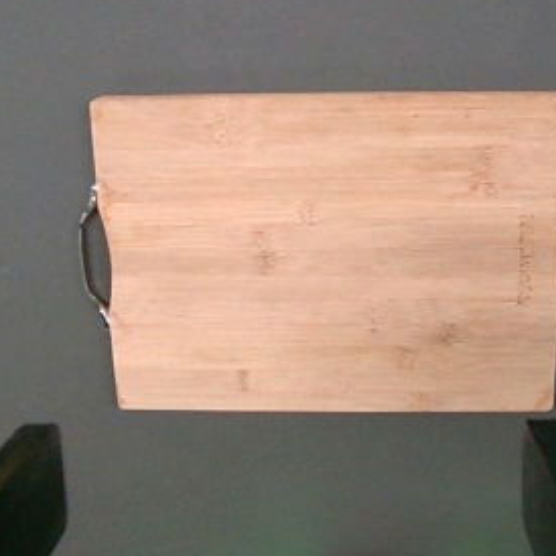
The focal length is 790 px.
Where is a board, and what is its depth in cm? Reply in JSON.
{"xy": [323, 252], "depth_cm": 56.6}
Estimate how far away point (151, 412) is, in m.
0.611
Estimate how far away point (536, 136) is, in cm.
54.1
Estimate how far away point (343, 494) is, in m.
0.623
